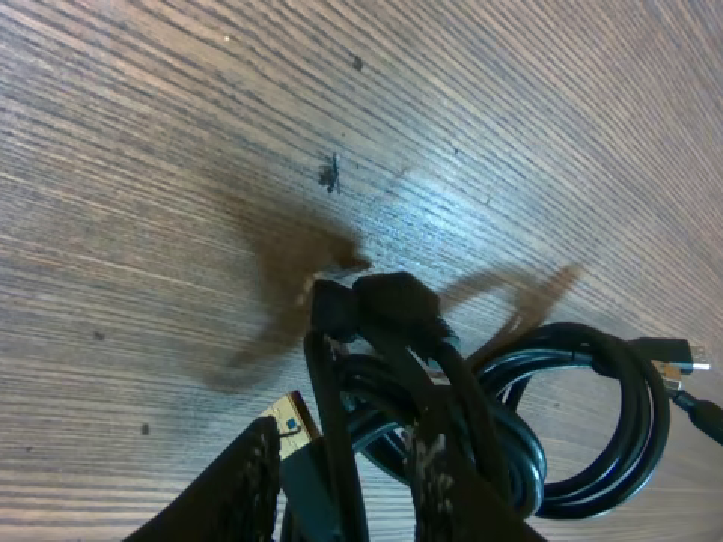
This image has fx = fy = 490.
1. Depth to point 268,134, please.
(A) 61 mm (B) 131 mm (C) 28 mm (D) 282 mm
B
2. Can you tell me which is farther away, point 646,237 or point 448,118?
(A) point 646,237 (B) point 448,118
A
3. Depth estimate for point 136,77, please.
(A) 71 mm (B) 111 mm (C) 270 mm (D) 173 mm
B
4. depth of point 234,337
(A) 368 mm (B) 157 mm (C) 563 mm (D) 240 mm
B
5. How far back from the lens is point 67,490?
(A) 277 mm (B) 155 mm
B
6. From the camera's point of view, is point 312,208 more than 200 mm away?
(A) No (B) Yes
A
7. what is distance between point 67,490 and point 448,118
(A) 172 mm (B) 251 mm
A
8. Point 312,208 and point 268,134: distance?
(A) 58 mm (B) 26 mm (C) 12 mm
B
